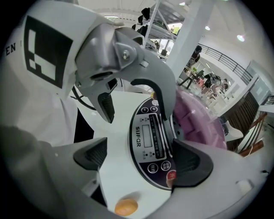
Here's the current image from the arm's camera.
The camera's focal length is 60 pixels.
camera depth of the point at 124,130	303 millimetres.
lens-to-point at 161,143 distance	95 millimetres.
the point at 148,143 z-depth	97 millimetres.
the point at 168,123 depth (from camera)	116 millimetres.
